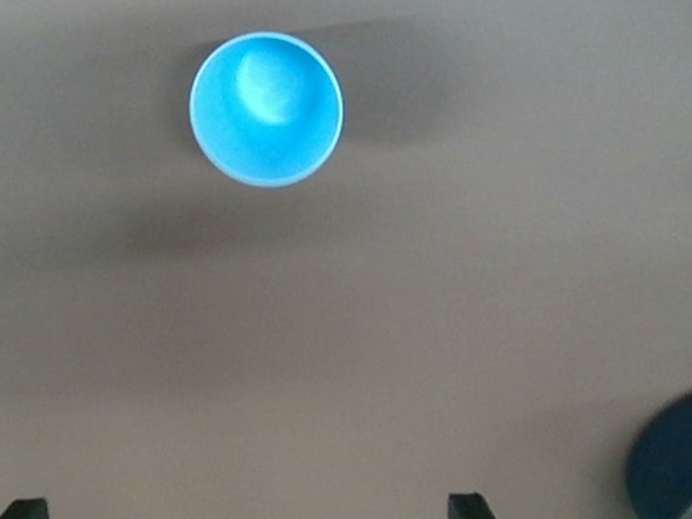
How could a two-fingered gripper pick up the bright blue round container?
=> Lower the open jaws so one finger is on each side of its wall or rim, then close them gently.
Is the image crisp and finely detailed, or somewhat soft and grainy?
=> It is somewhat soft and grainy, with little fine detail.
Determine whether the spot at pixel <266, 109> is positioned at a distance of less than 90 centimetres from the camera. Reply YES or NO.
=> YES
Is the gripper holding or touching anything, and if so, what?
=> No, the gripper's jaws are open with nothing between them.
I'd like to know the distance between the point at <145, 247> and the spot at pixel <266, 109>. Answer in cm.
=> approximately 13.3 centimetres
